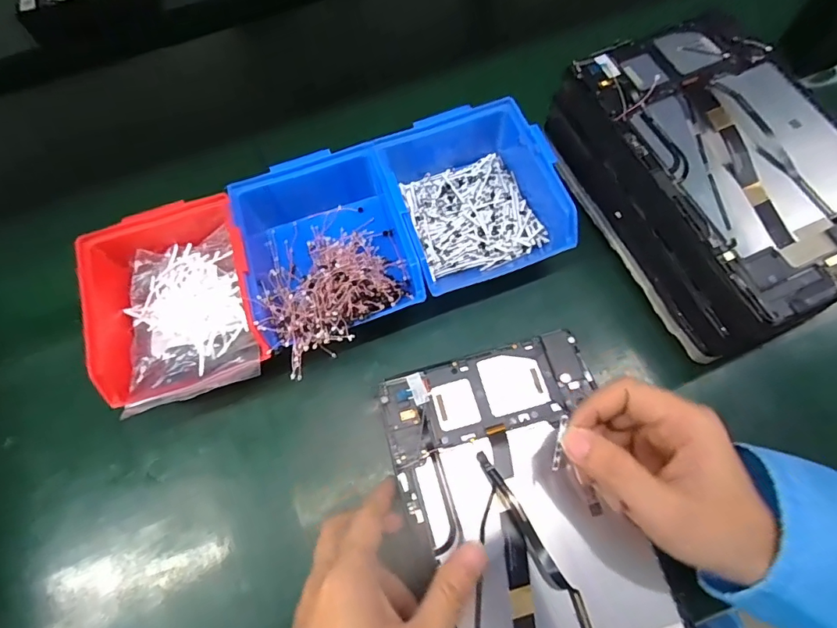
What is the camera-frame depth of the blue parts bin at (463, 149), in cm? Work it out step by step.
Edges: (457, 109), (519, 269)
True size parallel to the image plane ≈ 14.3 cm
Size in the image = √((519 − 457)² + (269 − 109)²) = 172 px
Focal length ≈ 470 px
Depth = focal length × true size ÷ size in the image = 470 × 14.3 ÷ 172 = 39.1 cm
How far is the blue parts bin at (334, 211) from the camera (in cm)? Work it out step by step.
Edges: (315, 153), (363, 323)
True size parallel to the image plane ≈ 14.3 cm
Size in the image = √((363 − 315)² + (323 − 153)²) = 177 px
Depth = focal length × true size ÷ size in the image = 470 × 14.3 ÷ 177 = 38.0 cm
